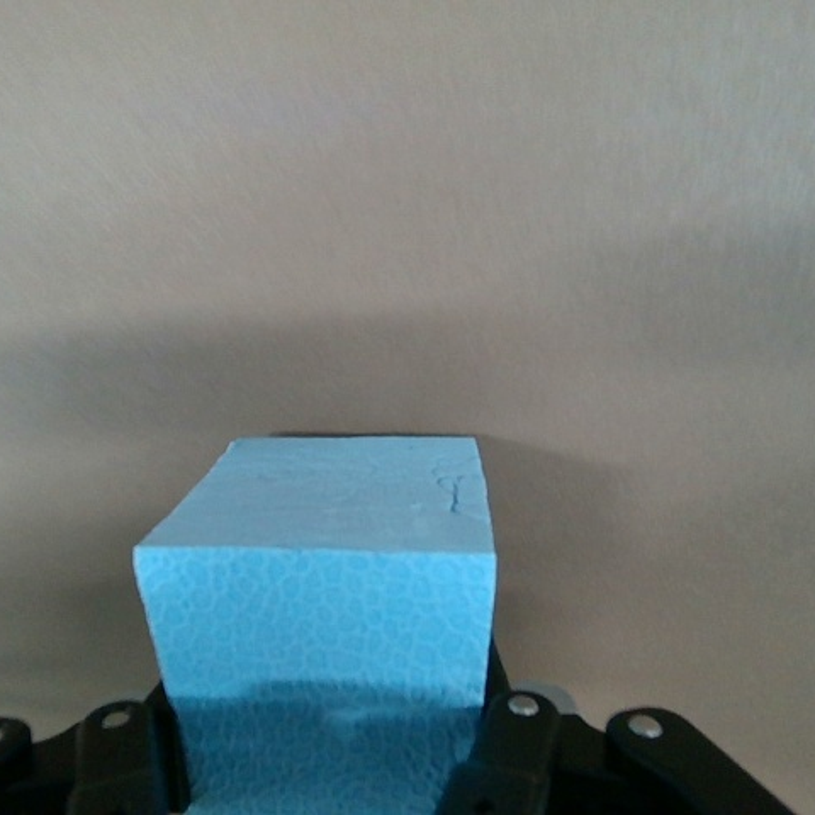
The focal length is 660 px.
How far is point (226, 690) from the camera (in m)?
0.114
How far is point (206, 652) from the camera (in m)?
0.111
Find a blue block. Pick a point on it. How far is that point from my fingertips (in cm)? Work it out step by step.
Where the fingertips would meet: pixel (346, 649), depth ≈ 16.4 cm
Blue block: pixel (314, 584), depth ≈ 10.5 cm
Ahead = object depth - fingertip depth = 10.5 - 16.4 = -5.9 cm
Right of the fingertips ≈ -0.1 cm
Down from the fingertips ≈ -3.2 cm
Distance = √(ahead² + right² + down²) = √((-5.9)² + (-0.1)² + (-3.2)²) = 6.7 cm
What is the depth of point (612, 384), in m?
0.150
